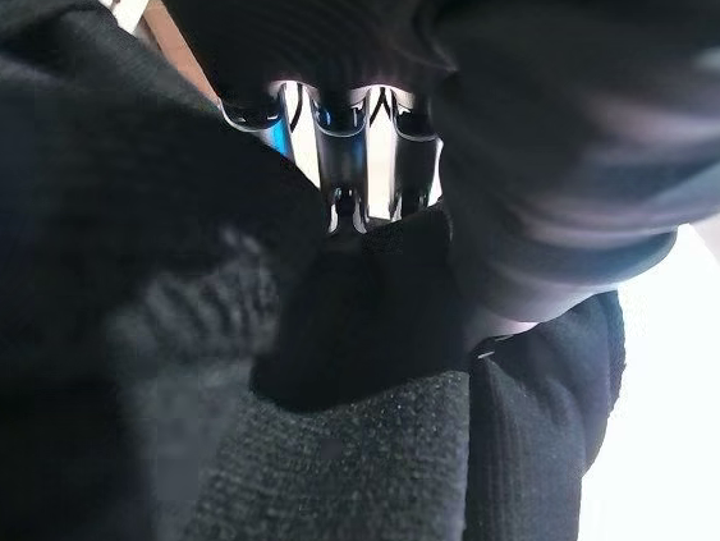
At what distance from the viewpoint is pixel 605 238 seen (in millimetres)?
61

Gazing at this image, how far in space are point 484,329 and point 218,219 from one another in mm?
53

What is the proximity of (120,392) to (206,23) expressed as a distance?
0.06m

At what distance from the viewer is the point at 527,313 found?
75 mm

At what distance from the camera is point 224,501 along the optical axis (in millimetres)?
64

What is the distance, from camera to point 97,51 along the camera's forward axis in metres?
0.10

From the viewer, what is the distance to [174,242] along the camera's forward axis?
6.3 centimetres

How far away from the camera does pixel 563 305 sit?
2.86 inches

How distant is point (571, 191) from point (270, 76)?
0.207 feet

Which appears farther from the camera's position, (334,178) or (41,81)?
(334,178)

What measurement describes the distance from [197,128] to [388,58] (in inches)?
1.33

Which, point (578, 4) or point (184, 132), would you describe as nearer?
point (578, 4)

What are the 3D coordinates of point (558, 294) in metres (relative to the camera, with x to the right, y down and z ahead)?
(0.035, 0.004, 0.070)

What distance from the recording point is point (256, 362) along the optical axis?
7.5 cm

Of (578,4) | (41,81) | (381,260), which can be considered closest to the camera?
(578,4)

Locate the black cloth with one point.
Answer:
[376,453]

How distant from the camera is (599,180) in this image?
0.05m

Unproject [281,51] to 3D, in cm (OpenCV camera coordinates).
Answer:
(-1.4, -4.0, 7.7)
